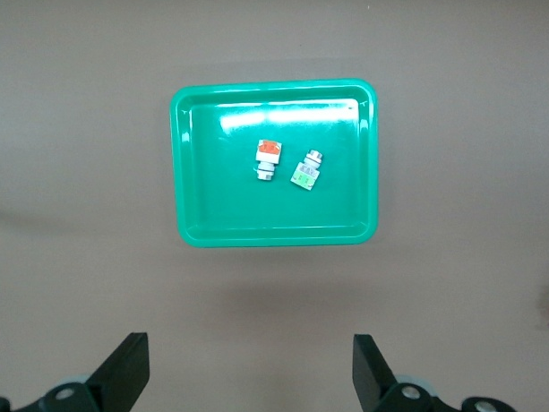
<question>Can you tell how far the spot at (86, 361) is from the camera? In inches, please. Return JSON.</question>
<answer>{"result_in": 25.5}</answer>
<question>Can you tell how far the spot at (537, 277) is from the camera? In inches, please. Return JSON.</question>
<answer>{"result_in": 23.0}</answer>
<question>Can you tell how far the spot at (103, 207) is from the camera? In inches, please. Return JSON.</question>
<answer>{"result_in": 24.0}</answer>
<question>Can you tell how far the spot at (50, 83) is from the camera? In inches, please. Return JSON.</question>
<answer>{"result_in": 23.2}</answer>
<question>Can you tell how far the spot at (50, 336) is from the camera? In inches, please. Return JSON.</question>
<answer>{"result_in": 25.4}</answer>
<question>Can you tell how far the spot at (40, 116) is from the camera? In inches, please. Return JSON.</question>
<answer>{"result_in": 23.5}</answer>
